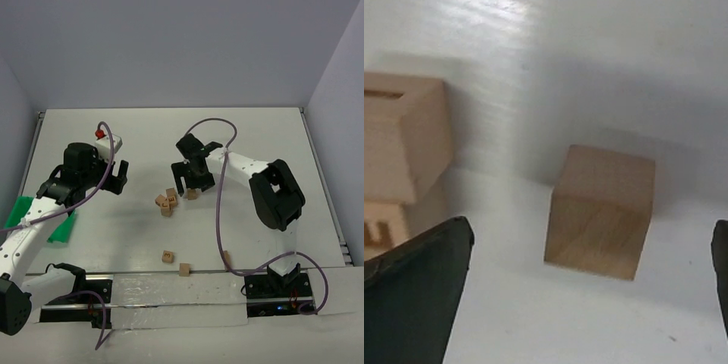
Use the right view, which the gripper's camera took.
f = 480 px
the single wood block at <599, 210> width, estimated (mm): 29
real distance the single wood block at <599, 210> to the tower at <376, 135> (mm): 67
